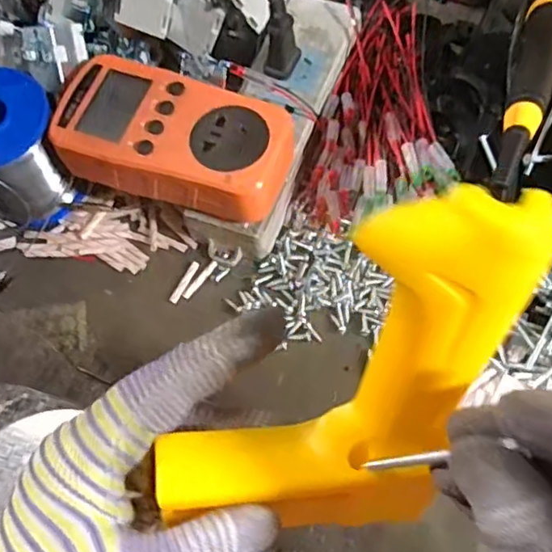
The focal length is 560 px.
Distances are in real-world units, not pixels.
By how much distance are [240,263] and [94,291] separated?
92 millimetres

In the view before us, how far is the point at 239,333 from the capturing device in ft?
0.64

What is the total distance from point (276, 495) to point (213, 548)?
28 millimetres

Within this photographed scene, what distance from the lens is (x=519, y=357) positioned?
32.0 cm

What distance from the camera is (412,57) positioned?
1.231 feet

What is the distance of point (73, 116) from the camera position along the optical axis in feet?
1.08

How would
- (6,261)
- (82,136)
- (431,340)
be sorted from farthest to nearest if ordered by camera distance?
(6,261), (82,136), (431,340)

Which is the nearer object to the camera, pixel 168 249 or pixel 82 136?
pixel 82 136

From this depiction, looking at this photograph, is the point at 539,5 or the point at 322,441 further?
the point at 539,5

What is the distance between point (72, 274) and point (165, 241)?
0.06 meters

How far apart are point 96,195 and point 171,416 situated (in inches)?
8.94

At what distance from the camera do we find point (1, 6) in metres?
0.38

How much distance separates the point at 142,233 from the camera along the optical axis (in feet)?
1.20

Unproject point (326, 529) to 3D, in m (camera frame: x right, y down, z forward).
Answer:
(0.027, 0.137, 0.285)

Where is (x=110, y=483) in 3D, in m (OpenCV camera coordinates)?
(-0.057, 0.072, 0.186)

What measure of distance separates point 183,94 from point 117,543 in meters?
0.24

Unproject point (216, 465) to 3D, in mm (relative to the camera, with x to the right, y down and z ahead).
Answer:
(-21, 67, 191)

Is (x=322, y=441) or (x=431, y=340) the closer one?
(x=431, y=340)

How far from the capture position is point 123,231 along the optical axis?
0.37 meters

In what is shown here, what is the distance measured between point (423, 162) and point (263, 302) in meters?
0.13

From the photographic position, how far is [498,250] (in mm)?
127

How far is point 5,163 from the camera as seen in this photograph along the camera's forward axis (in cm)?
32.5

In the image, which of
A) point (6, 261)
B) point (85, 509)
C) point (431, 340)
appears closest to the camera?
point (431, 340)
